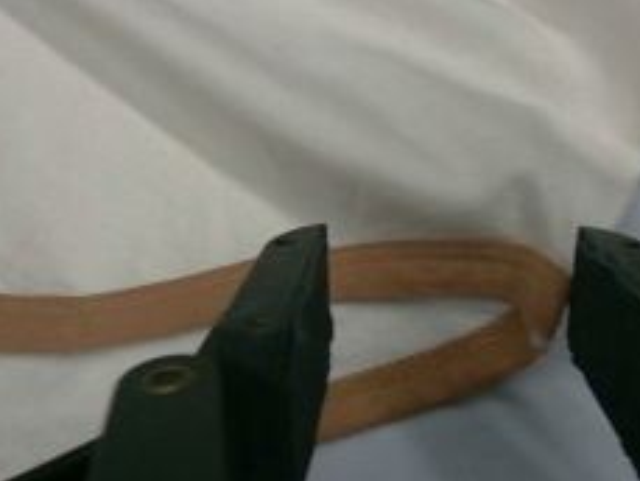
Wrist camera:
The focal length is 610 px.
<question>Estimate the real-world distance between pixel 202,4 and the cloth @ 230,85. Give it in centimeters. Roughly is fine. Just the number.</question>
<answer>3</answer>
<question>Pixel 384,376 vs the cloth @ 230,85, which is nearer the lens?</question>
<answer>pixel 384,376</answer>
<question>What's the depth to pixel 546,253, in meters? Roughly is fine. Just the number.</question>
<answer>0.12</answer>
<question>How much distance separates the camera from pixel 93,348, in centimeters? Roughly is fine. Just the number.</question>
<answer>14</answer>
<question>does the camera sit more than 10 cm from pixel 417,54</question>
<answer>Yes.</answer>
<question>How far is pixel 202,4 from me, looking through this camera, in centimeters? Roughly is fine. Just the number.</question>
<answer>17</answer>
